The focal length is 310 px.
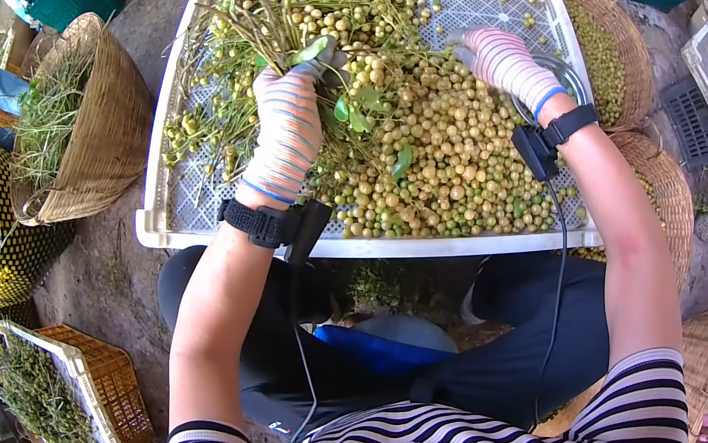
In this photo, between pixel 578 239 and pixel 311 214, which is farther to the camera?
pixel 578 239

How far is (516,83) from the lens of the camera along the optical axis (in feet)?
0.95

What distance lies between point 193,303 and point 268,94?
0.20 meters

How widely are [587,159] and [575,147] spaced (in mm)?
19

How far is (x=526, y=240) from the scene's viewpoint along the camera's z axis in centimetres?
41.2

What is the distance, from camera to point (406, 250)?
1.412 feet

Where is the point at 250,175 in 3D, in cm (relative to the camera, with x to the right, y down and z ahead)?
(-9.1, -3.8, 25.7)

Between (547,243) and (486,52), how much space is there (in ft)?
0.97

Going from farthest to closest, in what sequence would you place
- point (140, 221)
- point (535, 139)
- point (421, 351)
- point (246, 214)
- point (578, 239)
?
point (421, 351) > point (140, 221) > point (578, 239) > point (535, 139) > point (246, 214)

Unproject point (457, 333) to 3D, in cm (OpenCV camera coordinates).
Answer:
(26.4, 30.0, 74.2)

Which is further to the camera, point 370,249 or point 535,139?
point 370,249

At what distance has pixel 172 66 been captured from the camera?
488mm

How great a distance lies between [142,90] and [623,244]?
1.09 meters

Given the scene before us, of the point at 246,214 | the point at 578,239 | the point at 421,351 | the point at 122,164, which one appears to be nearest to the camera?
the point at 246,214

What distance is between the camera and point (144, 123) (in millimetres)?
696

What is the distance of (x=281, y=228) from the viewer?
272 mm

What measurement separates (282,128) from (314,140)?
0.04 meters

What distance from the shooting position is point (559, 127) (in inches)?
10.11

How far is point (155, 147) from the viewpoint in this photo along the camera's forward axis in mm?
477

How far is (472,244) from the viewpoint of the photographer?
1.390 ft

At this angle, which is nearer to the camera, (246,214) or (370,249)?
(246,214)

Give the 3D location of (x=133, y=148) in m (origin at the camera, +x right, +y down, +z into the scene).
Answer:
(-0.607, -0.177, 0.669)

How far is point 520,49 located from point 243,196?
351 mm
